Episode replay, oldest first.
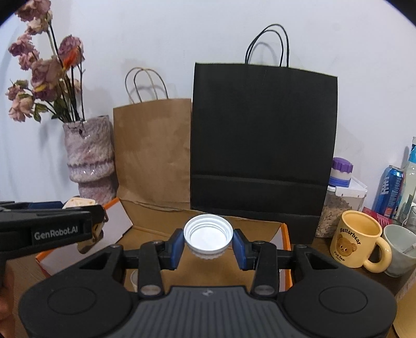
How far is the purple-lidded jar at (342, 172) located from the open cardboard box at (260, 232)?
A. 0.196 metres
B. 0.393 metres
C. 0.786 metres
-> A.
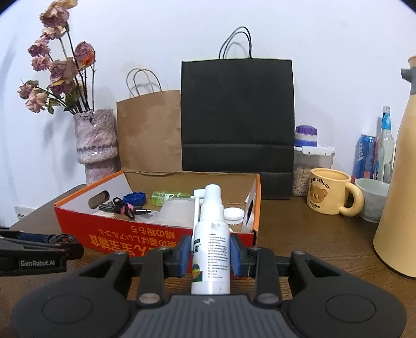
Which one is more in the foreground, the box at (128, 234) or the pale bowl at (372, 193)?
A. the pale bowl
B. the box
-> B.
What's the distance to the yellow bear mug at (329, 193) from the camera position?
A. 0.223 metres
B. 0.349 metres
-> B.
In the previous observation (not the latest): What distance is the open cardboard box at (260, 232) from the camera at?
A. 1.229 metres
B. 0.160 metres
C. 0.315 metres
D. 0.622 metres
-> C.
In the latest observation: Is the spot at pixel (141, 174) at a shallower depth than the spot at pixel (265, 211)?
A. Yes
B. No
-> B.
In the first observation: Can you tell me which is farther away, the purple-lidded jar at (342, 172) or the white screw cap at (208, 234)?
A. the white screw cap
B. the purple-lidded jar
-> B.
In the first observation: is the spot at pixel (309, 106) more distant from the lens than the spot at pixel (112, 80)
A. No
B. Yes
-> A.
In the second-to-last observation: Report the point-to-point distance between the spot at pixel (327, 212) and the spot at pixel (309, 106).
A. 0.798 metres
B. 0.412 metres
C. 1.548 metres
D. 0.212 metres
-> D.
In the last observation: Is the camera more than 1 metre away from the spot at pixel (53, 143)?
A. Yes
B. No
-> B.
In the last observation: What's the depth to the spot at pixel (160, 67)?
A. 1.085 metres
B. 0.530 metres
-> B.
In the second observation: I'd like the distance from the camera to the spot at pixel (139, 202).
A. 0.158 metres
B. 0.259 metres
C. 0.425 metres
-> C.
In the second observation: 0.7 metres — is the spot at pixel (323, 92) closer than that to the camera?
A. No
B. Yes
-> B.
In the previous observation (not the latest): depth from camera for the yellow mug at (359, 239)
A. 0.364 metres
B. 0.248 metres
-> B.
